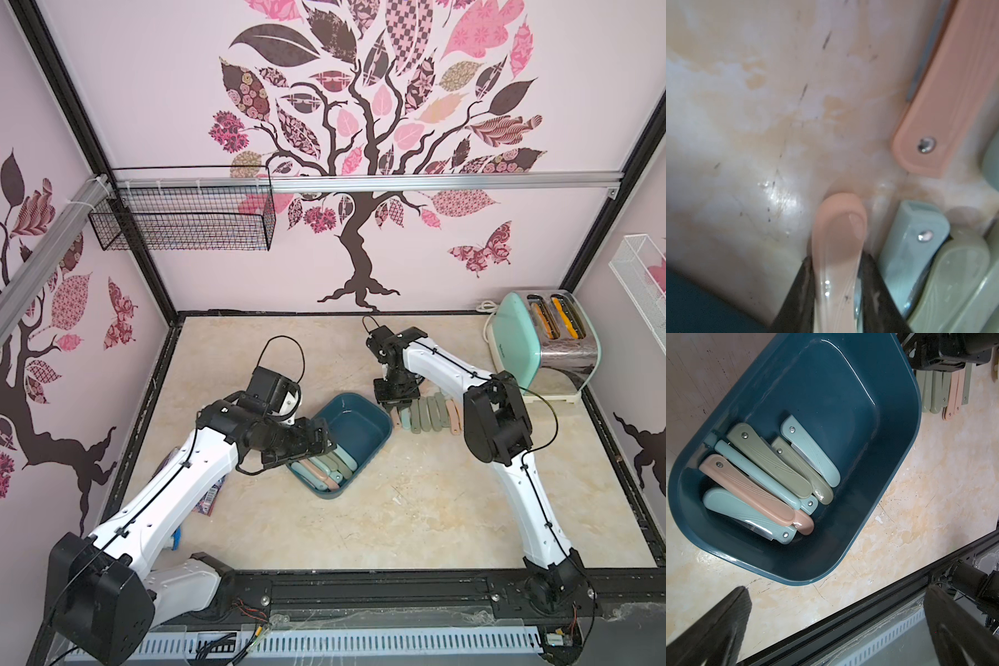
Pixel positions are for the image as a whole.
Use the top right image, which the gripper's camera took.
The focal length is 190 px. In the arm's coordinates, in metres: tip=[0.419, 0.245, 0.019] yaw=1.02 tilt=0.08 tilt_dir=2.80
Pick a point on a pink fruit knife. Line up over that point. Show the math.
Pink fruit knife: at (839, 231)
Going straight down, the gripper lands at: (838, 270)
Error right in the image ~ 0.000 m
Error up in the image ~ 0.028 m
Image right, in the arm's axes = (cos(yaw), sin(yaw)) = (cos(1.02), sin(1.02)) = (0.523, 0.852)
Image up, in the arm's axes = (-sin(yaw), cos(yaw)) = (-0.852, 0.523)
Move = error right * image right + error up * image up = 0.000 * (0.523, 0.852) + 0.028 * (-0.852, 0.523) = (-0.024, 0.015) m
Goal = tip + move = (0.419, 0.245) + (-0.024, 0.015) = (0.395, 0.260) m
Length of the move = sqrt((-0.024)**2 + 0.015**2) = 0.028 m
Lined up before moving (within 0.02 m)? 0.028 >= 0.02, so no
